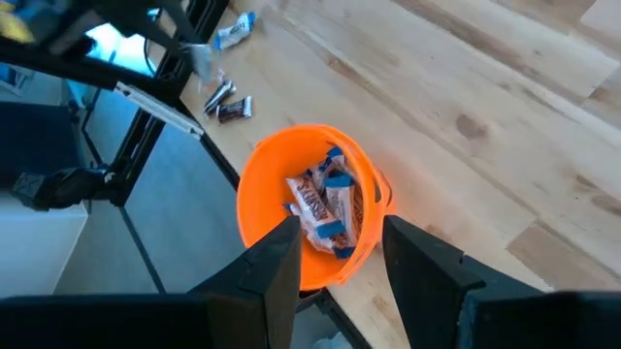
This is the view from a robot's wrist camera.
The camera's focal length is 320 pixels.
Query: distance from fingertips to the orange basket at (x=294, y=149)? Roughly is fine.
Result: Approximately 0.23 meters.
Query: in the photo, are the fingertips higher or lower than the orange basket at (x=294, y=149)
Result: Lower.
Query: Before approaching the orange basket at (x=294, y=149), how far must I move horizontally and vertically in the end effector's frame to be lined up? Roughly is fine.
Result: Left 0.03 meters, then down 0.04 meters.
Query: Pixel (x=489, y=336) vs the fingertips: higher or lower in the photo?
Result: Lower.
